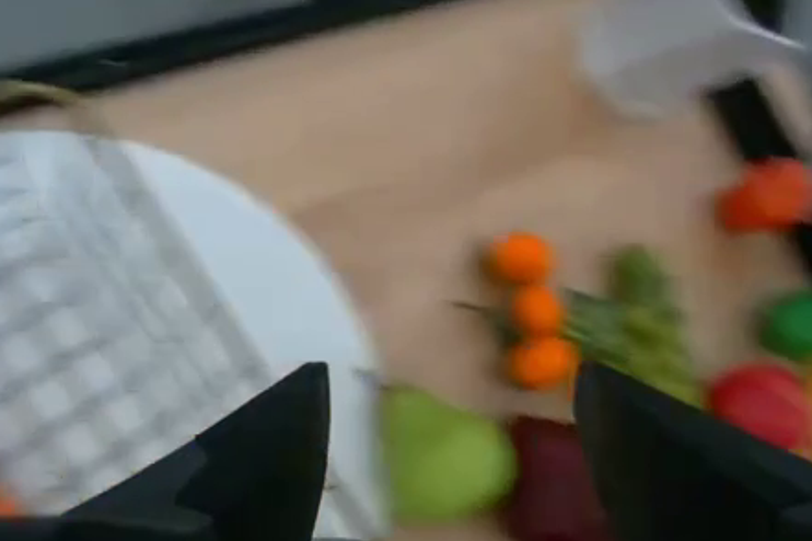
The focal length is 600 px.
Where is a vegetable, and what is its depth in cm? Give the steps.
Pixel: (520, 253)
Opposite edges: (488, 258), (553, 258)
Apparent span = 553 - 488 = 65 px
Physical span ≈ 4.5 cm
Distance = focal length * physical span / apparent span = 600 * 4.5 / 65 = 41.5 cm
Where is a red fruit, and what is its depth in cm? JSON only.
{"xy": [761, 402], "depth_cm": 44.5}
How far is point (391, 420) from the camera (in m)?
0.354
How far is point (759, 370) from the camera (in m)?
0.459
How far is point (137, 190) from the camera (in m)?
0.351
